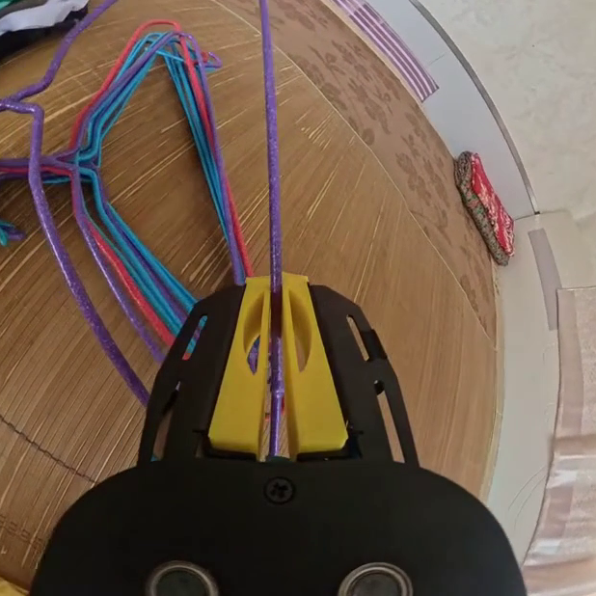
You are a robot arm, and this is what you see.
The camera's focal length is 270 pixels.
Operator: Camera distance of pixel 94,205? Tell me briefly.
Robot: It's about 24.8 centimeters away.
Operator: Pixel 94,205 from pixel 365,246, distance? Tell me briefly.
Robot: About 53.1 centimeters.
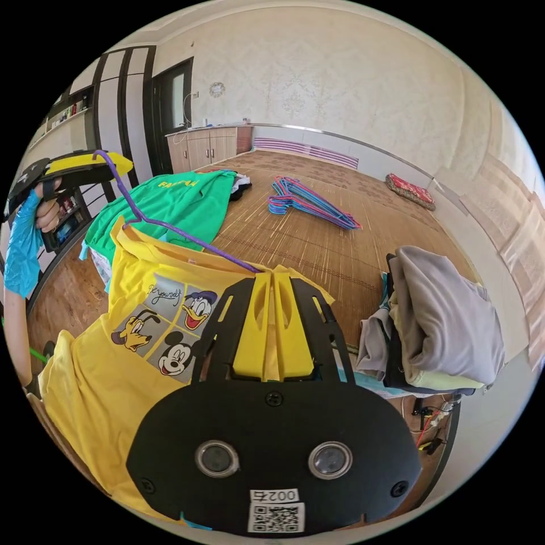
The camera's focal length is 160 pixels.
Operator: Camera distance of pixel 212,216? Tell me briefly.
Robot: It's about 61.3 centimeters away.
Operator: Pixel 318,265 from pixel 185,179, distance? Tell me briefly.
Robot: About 99.2 centimeters.
